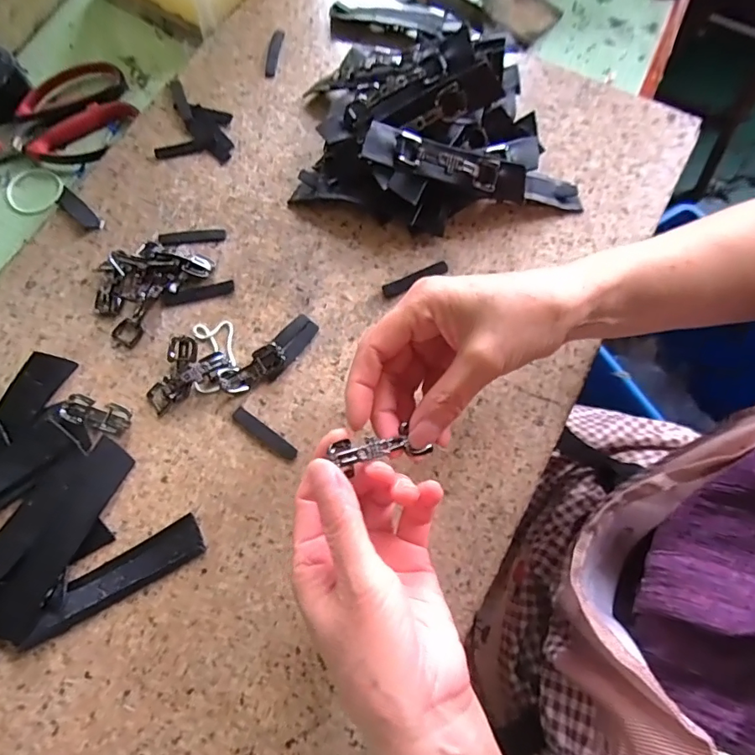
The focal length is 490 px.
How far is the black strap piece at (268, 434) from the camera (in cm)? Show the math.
Opposite edges: (233, 412), (295, 459)
True span ≈ 4.9 cm
Span in pixels = √((295 − 233)² + (459 − 412)²) = 78 px
Distance from the camera = focal length × true span / span in pixels = 490 × 4.9 / 78 = 30.8 cm
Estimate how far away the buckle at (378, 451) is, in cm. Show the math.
Opposite edges: (343, 471), (432, 445)
True span ≈ 4.6 cm
Span in pixels = √((432 − 343)² + (471 − 445)²) = 93 px
Distance from the camera = focal length × true span / span in pixels = 490 × 4.6 / 93 = 24.2 cm
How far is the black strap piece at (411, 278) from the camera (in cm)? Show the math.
Opposite edges: (382, 294), (448, 266)
True span ≈ 4.9 cm
Span in pixels = √((448 − 382)² + (294 − 266)²) = 72 px
Distance from the camera = focal length × true span / span in pixels = 490 × 4.9 / 72 = 33.3 cm
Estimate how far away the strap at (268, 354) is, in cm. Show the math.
Opposite edges: (227, 393), (316, 324)
True span ≈ 7.4 cm
Span in pixels = √((316 − 227)² + (393 − 324)²) = 113 px
Distance from the camera = focal length × true span / span in pixels = 490 × 7.4 / 113 = 32.1 cm
